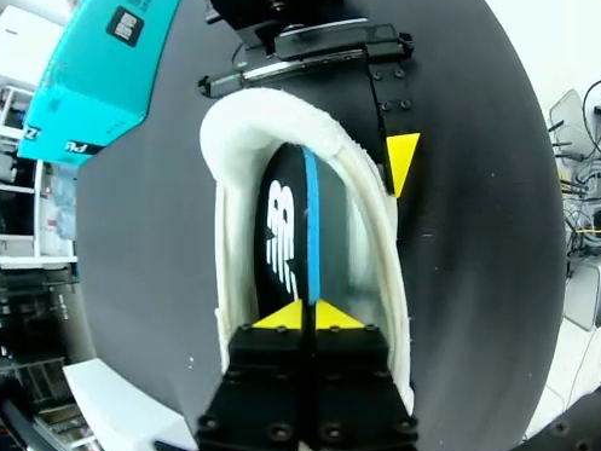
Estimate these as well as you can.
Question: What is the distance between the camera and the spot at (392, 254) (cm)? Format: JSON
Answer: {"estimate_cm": 9.6}

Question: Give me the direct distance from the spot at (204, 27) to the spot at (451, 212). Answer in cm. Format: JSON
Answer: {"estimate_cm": 34.9}

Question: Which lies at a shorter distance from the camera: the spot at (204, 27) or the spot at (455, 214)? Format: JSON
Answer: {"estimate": "spot at (455, 214)"}

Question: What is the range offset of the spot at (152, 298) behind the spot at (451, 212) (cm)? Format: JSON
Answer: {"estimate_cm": 10.8}

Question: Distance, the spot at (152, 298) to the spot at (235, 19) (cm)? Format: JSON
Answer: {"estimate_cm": 28.8}

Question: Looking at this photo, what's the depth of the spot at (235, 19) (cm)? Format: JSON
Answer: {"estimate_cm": 10.6}

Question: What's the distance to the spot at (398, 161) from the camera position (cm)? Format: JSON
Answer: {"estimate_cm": 13.4}

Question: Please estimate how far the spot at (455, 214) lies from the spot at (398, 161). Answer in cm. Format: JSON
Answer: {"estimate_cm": 5.8}

